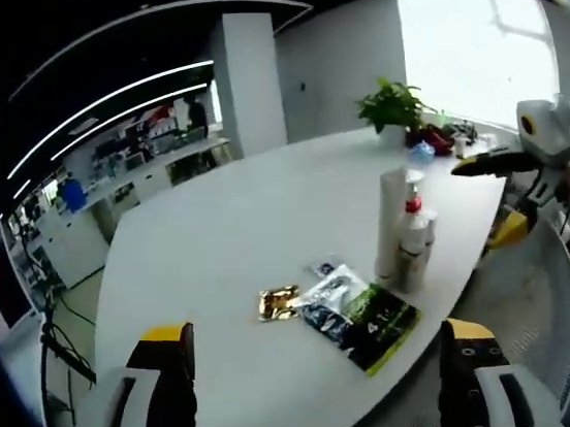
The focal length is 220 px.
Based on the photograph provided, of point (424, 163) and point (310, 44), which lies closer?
point (424, 163)

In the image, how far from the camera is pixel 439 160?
760mm

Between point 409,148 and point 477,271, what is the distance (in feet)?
2.871

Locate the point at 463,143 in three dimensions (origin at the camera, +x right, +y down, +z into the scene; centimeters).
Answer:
(92.0, -40.1, 83.2)

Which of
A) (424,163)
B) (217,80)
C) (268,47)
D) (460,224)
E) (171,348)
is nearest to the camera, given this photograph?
(171,348)

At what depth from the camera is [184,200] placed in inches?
32.13

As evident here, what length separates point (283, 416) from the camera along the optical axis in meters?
0.162

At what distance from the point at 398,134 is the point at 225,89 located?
2.385 meters

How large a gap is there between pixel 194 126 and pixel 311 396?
5161 mm

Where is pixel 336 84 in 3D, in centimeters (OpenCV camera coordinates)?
(62.0, -173.6, 248.6)

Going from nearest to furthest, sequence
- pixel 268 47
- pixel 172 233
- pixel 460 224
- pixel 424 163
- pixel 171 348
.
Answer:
pixel 171 348, pixel 460 224, pixel 172 233, pixel 424 163, pixel 268 47

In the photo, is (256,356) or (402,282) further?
(402,282)

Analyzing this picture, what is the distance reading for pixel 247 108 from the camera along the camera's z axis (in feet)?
8.384

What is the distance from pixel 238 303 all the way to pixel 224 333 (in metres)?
0.058

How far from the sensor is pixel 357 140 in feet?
3.939

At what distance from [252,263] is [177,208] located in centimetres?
50.1

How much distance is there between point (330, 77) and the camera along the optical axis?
2.500m

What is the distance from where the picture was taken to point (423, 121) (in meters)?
0.861

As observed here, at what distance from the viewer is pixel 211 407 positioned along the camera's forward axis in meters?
0.176

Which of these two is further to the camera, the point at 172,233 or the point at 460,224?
the point at 172,233

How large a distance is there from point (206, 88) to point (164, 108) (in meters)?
1.061

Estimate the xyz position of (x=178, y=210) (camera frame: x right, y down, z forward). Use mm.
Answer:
(-394, -16, 737)

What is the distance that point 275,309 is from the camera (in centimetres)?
30.3
